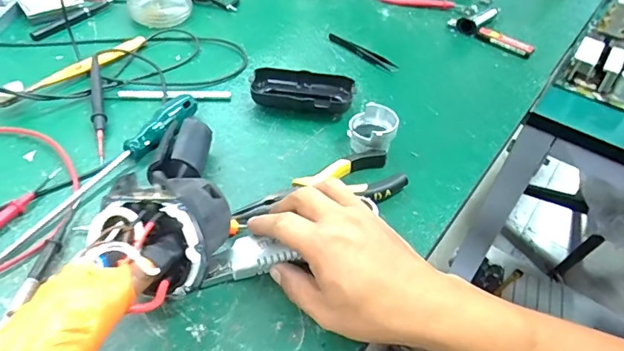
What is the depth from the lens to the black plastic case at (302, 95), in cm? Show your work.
Opposite edges: (251, 83), (352, 98)
Actual size across the line of sight ≈ 11.1 cm
Size in the image = √((352 - 251)² + (98 - 83)²) = 102 px
Focal length ≈ 450 px
Distance from the camera = focal length × actual size / size in the image = 450 × 11.1 / 102 = 49.0 cm
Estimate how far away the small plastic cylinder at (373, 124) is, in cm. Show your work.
Opposite edges: (347, 125), (399, 124)
Actual size across the line of sight ≈ 4.9 cm
Size in the image = √((399 - 347)² + (125 - 124)²) = 52 px
Distance from the camera = focal length × actual size / size in the image = 450 × 4.9 / 52 = 42.4 cm
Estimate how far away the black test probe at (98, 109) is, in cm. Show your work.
Opposite edges: (97, 53), (100, 162)
Actual size across the line of sight ≈ 10.9 cm
Size in the image = √((100 - 97)² + (162 - 53)²) = 109 px
Distance from the camera = focal length × actual size / size in the image = 450 × 10.9 / 109 = 45.0 cm
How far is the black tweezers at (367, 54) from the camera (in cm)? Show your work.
Opposite edges: (328, 35), (395, 68)
Actual size across the line of sight ≈ 9.6 cm
Size in the image = √((395 - 328)² + (68 - 35)²) = 75 px
Distance from the camera = focal length × actual size / size in the image = 450 × 9.6 / 75 = 57.6 cm
